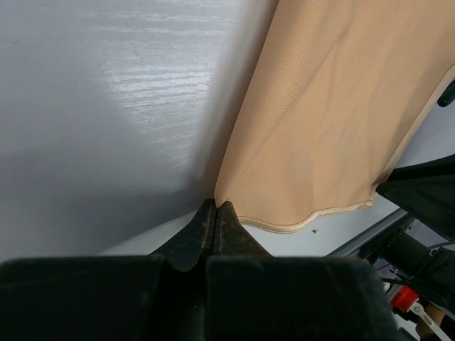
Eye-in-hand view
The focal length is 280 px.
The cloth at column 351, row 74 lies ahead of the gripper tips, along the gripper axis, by 7.0 centimetres.
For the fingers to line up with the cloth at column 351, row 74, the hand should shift 8.0 centimetres to the right.
